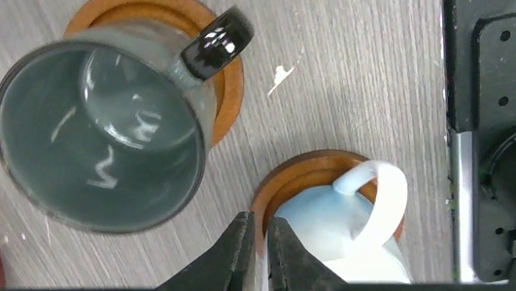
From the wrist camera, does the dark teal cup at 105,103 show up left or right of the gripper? Left
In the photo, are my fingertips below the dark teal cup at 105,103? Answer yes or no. Yes
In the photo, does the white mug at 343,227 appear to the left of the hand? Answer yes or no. No
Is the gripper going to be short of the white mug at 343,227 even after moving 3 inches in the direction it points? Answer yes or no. No
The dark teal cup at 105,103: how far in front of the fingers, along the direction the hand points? 12.0 centimetres
